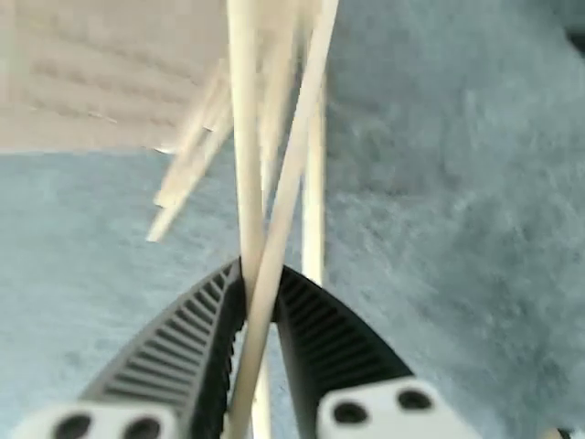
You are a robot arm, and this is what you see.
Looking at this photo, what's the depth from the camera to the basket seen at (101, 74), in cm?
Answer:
The camera is 18.9 cm from the basket seen at (101, 74).
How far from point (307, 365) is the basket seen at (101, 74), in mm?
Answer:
Best guess: 165 mm.
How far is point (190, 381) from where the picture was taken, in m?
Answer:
0.085 m from the camera.
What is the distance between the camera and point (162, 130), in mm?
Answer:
Depth: 261 mm.
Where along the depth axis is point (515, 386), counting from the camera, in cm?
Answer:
It's about 25.1 cm away.
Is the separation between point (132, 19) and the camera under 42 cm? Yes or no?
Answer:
yes
